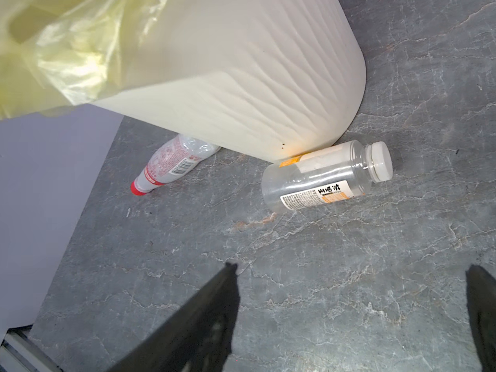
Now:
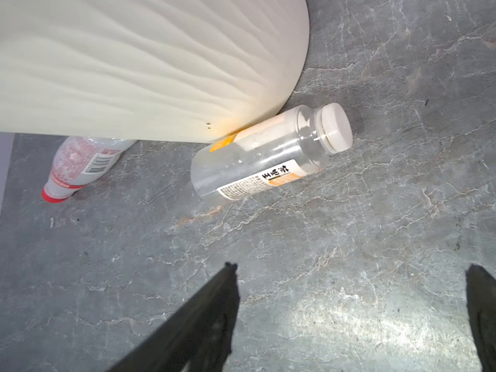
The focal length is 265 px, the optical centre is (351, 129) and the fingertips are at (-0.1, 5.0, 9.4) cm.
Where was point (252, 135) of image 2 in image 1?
[315, 157]
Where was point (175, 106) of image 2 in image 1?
[269, 127]
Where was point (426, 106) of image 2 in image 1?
[457, 154]
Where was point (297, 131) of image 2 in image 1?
[350, 160]
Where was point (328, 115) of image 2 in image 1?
[377, 150]
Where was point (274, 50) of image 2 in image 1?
[340, 96]
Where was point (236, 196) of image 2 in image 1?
[293, 205]
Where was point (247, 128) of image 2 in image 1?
[310, 152]
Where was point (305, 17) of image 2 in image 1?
[363, 74]
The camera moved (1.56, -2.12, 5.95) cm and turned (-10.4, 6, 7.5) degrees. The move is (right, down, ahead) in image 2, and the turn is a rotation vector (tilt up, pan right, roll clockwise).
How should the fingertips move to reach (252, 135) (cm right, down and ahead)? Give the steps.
Same point in image 1: (315, 157)
Lens distortion: small
Without the rotation = (315, 157) rotated by (10.4, -6, -7.5) degrees = (287, 115)
Parallax in x = 287 − 252 = 35 px
Pixels from centre = 287 − 351 = -64 px
Depth = (focal length × move right − pixels from centre × move ahead) / parallax = (265 × 1.56 − (-64) × 5.95) / 35 = (413.4 − (-380.8)) / 35 = 794.2 / 35 = 22.7 cm
Right of the camera = (x − centre x) × depth / focal length = (252 − 351) × 22.7 / 265 = -8.5 cm
Down from the camera = (y − centre y) × depth / focal length = (135 − 129) × 22.7 / 265 = 0.5 cm
Offset = (right, down, depth) − fingertips = (-8.5, 0.5, 22.7) − (-0.1, 5.0, 9.4) = (-8.4, -4.5, 13.3) cm
Between the fingers? no
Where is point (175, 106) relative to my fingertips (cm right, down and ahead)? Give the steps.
Same point in image 1: (269, 127)
Lens distortion: small
Without the rotation = (269, 127) rotated by (10.4, -6, -7.5) degrees = (233, 91)
Parallax in x = 233 − 175 = 58 px
Pixels from centre = 233 − 351 = -118 px
Depth = (focal length × move right − pixels from centre × move ahead) / parallax = (265 × 1.56 − (-118) × 5.95) / 58 = (413.4 − (-702.1)) / 58 = 1115.5 / 58 = 19.2 cm
Right of the camera = (x − centre x) × depth / focal length = (175 − 351) × 19.2 / 265 = -12.8 cm
Down from the camera = (y − centre y) × depth / focal length = (106 − 129) × 19.2 / 265 = -1.7 cm
Offset = (right, down, depth) − fingertips = (-12.8, -1.7, 19.2) − (-0.1, 5.0, 9.4) = (-12.7, -6.7, 9.8) cm
Between the fingers? no
